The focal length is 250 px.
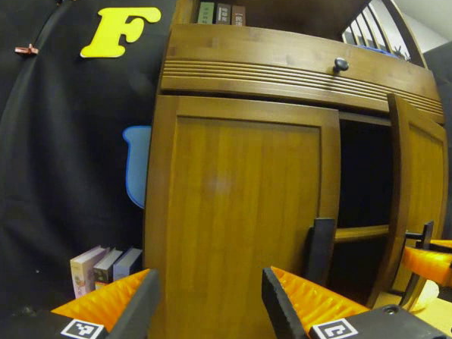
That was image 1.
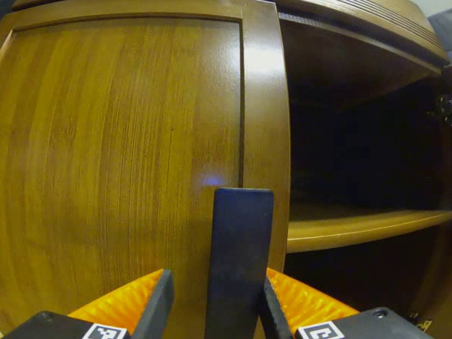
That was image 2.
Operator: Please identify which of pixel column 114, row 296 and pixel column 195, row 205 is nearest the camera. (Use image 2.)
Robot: pixel column 114, row 296
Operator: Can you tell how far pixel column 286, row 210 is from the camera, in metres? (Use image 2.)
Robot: Approximately 0.151 metres.
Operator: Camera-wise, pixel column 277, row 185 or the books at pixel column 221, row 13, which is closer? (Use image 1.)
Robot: It's pixel column 277, row 185.
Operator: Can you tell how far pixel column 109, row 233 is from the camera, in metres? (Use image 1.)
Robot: 0.710 metres or so.
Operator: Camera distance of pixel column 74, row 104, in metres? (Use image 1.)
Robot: The camera is 0.706 metres from pixel column 74, row 104.
